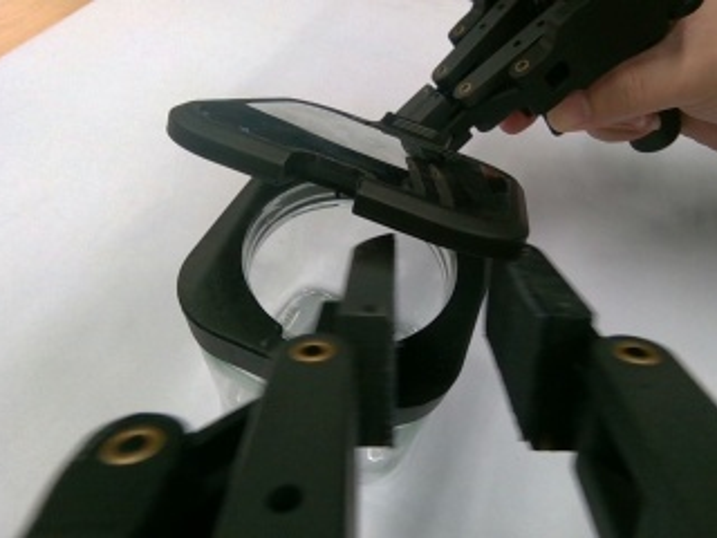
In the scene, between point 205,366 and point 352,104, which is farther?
point 352,104

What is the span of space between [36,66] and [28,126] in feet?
0.185

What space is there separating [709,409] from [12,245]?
256 mm

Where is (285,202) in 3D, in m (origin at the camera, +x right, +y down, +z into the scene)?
(-0.021, -0.019, 0.143)

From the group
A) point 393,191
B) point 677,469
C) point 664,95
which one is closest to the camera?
point 677,469

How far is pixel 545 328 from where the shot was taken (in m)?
0.076

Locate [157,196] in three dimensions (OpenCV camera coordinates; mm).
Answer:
(-98, -36, 246)

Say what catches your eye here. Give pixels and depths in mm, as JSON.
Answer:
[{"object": "matt black plastic collar", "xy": [211, 294], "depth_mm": 120}]

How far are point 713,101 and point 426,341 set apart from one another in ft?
0.497

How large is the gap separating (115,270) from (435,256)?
0.149 meters

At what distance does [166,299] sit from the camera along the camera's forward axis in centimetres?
21.2

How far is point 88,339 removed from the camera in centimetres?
19.8

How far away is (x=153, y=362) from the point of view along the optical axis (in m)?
0.195

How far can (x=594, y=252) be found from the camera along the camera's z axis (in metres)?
0.247

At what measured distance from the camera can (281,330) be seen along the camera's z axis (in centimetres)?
11.5

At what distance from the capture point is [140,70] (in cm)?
30.4

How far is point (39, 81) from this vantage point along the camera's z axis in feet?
0.952

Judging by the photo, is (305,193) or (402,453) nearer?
(305,193)
